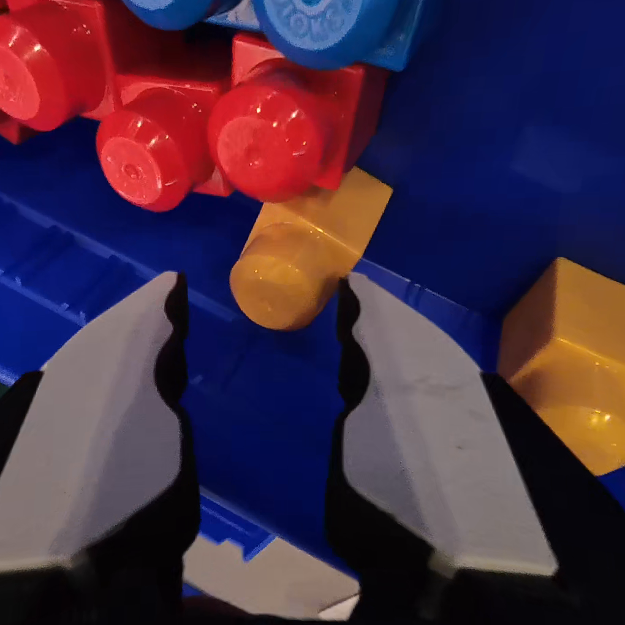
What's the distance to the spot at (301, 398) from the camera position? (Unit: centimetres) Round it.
15 centimetres

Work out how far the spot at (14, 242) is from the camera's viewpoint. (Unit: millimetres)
152 millimetres

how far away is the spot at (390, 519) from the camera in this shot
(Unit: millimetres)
67 millimetres

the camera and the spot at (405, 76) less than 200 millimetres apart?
yep

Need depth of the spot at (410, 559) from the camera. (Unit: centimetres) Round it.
7 centimetres

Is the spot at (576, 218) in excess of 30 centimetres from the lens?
nope

